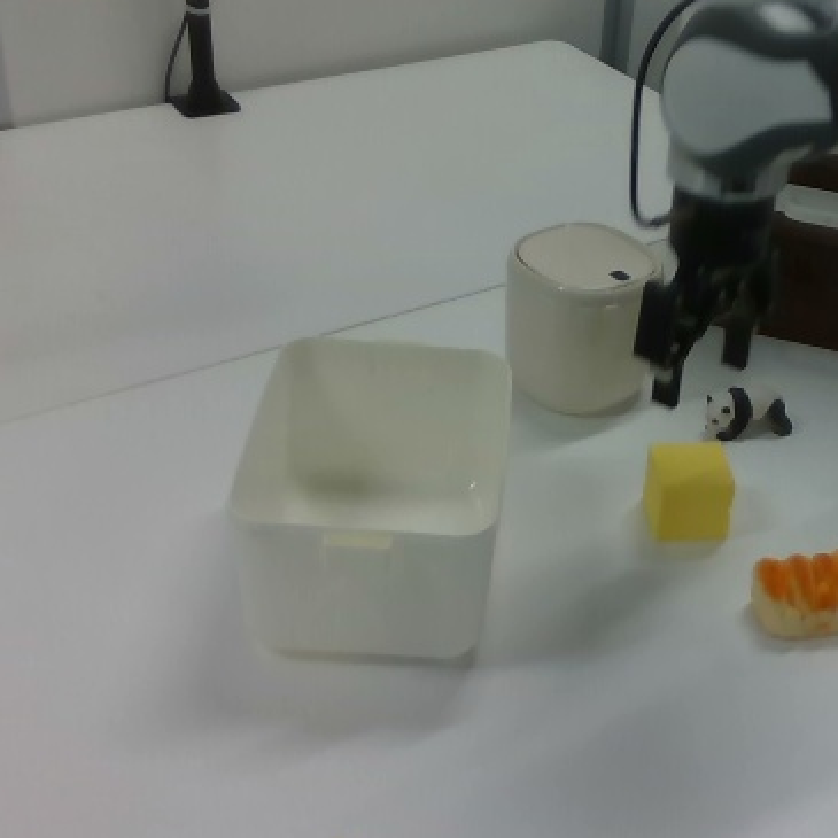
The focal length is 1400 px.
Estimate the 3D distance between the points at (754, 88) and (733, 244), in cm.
20.9
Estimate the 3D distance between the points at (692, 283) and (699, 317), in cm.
2.8
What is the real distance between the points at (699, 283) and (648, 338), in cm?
5.4
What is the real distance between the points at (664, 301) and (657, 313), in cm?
1.6
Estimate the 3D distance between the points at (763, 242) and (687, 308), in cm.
7.6
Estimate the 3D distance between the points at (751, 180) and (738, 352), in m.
0.187
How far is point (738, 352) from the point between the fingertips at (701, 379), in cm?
4.4
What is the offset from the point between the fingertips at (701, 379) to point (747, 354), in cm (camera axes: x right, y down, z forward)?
3.8, -2.0, 1.7
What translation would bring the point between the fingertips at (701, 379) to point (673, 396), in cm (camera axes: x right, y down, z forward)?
-2.4, 1.2, -4.2
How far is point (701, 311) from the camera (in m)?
1.022
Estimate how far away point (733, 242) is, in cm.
99.0
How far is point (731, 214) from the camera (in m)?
0.979
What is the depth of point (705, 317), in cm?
102.1
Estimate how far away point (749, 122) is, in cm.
80.4
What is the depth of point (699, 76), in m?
0.813
